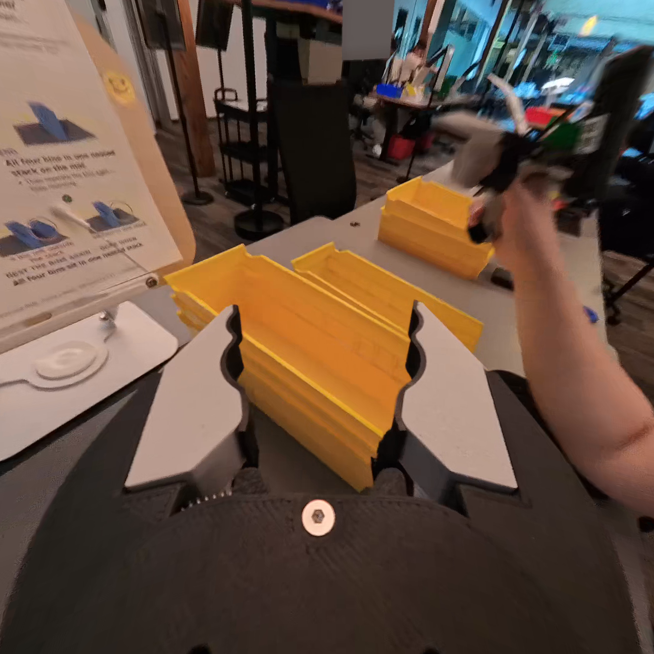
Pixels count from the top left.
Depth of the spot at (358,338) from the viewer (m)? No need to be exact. 0.30 metres.
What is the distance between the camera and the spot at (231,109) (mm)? That's 1913 millimetres.
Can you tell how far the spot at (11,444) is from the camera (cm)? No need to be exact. About 29 centimetres from the camera.
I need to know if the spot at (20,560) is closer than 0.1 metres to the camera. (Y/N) N
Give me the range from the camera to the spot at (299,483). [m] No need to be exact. About 0.30 metres.
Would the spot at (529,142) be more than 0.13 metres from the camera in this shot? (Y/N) Y
